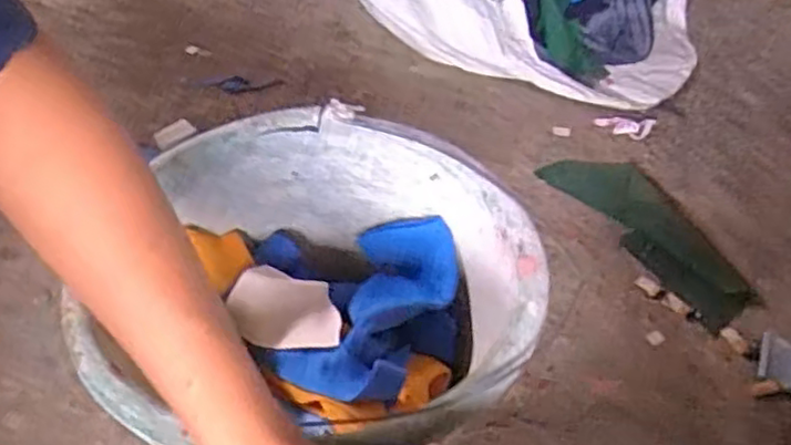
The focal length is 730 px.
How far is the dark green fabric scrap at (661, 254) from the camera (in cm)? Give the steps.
Edge pixels: (558, 160), (735, 317)
True span: about 20.5 cm
Span in pixels = sqrt((735 - 558)^2 + (317 - 160)^2) = 237 px
Distance = focal length * true span / span in pixels = 730 * 20.5 / 237 = 63.1 cm
